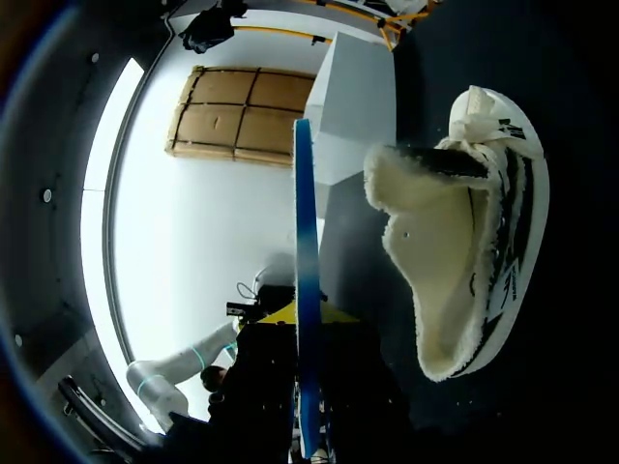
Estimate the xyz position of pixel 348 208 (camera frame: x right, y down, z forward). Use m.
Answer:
(0.095, -0.054, 0.510)

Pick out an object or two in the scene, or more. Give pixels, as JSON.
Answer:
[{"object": "shoe", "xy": [474, 243]}]

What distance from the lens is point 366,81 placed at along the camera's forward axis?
30.4 centimetres

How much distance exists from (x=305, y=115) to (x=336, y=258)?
491mm

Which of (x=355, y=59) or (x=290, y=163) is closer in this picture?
(x=355, y=59)

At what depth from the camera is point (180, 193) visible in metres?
1.313

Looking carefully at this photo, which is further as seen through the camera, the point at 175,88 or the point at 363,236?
the point at 175,88

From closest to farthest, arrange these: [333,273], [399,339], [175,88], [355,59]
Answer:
1. [399,339]
2. [355,59]
3. [333,273]
4. [175,88]

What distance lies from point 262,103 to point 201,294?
151.0cm

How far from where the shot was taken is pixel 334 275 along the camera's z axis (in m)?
0.535

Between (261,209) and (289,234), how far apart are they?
0.273 metres

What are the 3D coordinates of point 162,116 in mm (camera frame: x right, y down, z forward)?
(-1285, -978, 1209)

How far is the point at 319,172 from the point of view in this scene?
538 mm

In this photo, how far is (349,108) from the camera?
0.299 meters

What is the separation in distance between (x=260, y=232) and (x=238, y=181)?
16.05 inches

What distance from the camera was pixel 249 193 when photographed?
4.622 feet

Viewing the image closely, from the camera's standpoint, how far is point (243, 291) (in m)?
1.450

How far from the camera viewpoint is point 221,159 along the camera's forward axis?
132.3 cm
